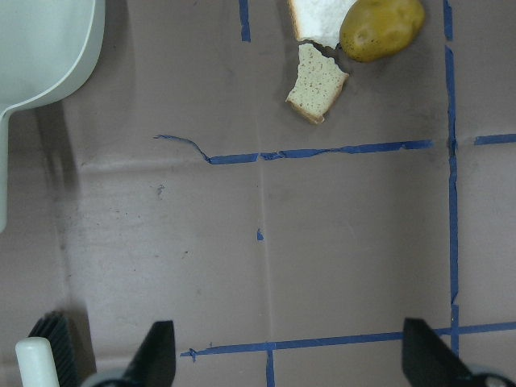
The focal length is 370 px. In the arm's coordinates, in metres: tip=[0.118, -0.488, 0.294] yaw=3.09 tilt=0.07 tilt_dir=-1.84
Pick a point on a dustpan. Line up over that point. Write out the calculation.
Dustpan: pixel (51, 40)
Spot straight below the gripper: (266, 231)
Gap right in the picture: about -0.244 m
Gap up in the picture: about 0.231 m
Picture right, in the arm's axes = (cos(yaw), sin(yaw)) = (cos(3.09), sin(3.09)) = (-0.999, 0.052)
Picture up, in the arm's axes = (-sin(yaw), cos(yaw)) = (-0.052, -0.999)
Move = gap right * picture right + gap up * picture up = -0.244 * (-0.999, 0.052) + 0.231 * (-0.052, -0.999) = (0.232, -0.243) m
Goal = tip + move = (0.118, -0.488) + (0.232, -0.243) = (0.350, -0.731) m
Length of the move = sqrt(0.232^2 + (-0.243)^2) = 0.336 m
Already lined up (within 0.02 m)? 0.336 >= 0.02, so no
